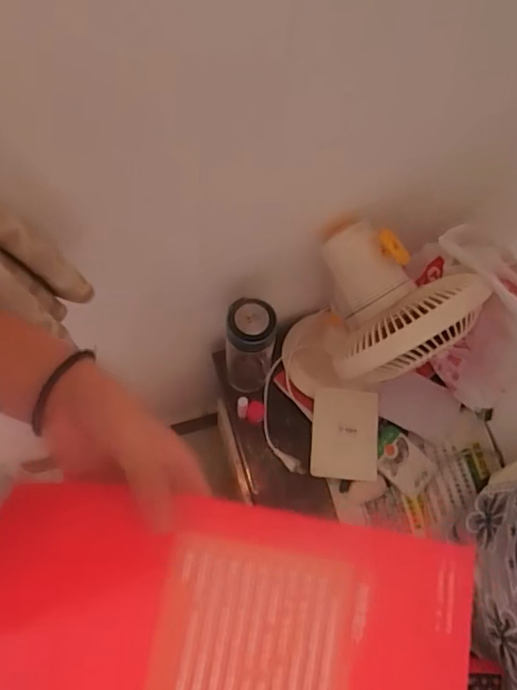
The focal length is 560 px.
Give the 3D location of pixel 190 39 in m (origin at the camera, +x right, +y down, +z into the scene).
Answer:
(-0.048, -0.205, 0.392)

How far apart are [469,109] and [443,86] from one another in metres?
0.057

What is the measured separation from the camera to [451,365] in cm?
95.8

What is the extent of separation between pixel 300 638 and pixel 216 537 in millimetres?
71

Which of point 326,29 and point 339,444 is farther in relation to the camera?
point 339,444

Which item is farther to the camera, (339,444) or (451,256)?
(339,444)

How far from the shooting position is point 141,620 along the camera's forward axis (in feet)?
0.959

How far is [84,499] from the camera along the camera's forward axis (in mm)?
313

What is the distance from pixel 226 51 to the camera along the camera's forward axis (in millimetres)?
408

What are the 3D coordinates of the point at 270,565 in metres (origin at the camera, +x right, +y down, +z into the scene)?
(0.006, 0.124, 0.305)

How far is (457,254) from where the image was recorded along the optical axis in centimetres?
80.0

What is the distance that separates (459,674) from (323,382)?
2.065ft

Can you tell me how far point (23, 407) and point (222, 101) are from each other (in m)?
0.294

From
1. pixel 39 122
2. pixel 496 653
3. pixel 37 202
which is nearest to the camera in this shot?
pixel 39 122

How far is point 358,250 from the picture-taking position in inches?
30.06

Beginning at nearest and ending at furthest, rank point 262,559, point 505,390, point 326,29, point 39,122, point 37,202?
point 262,559 → point 326,29 → point 39,122 → point 37,202 → point 505,390

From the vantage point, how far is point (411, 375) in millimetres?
963

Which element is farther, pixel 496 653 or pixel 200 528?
pixel 496 653

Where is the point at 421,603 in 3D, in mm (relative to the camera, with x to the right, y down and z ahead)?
(92, 148, 313)

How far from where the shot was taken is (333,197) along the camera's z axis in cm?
65.8

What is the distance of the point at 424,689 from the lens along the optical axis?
0.985 feet

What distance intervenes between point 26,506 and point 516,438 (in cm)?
81.4

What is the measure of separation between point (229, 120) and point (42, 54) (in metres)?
0.158
